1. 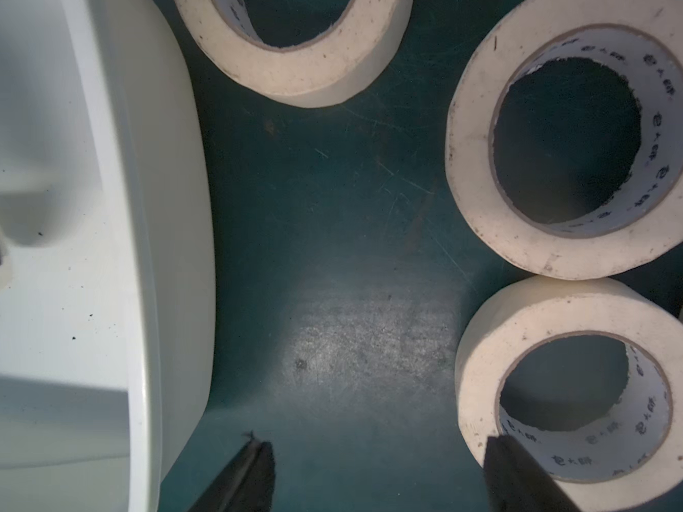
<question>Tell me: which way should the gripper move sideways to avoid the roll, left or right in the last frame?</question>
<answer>left</answer>
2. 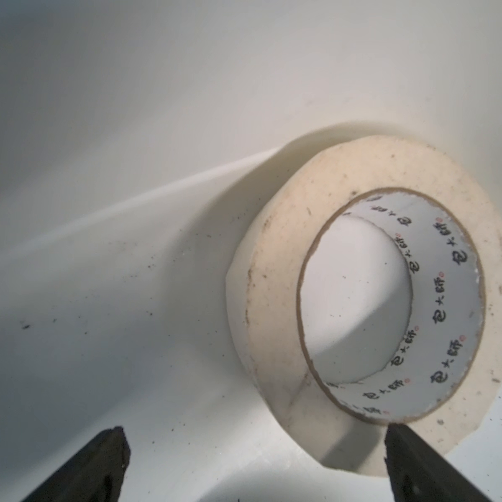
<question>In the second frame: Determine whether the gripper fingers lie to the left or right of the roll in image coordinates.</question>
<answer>left</answer>
